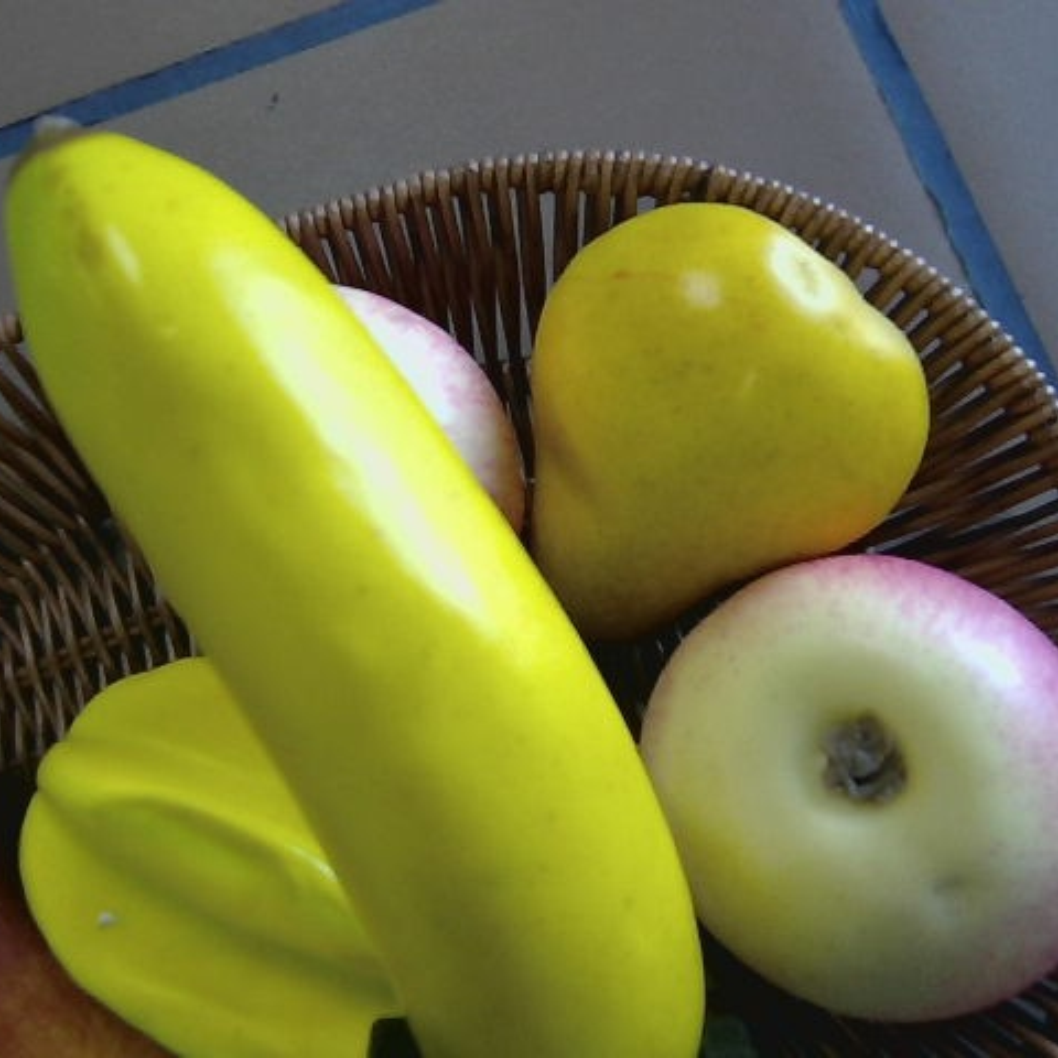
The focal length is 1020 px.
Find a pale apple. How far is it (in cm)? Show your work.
Location: (884, 765)
Endpoints: (813, 560), (969, 1010)
Span in pixels = √((969 − 813)² + (1010 − 560)²) = 476 px
Real span ≈ 7.5 cm
Distance = focal length × real span ÷ span in pixels = 1020 × 7.5 ÷ 476 = 16.1 cm
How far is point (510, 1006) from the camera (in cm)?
10.8
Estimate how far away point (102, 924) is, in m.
0.188
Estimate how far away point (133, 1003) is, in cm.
18.4
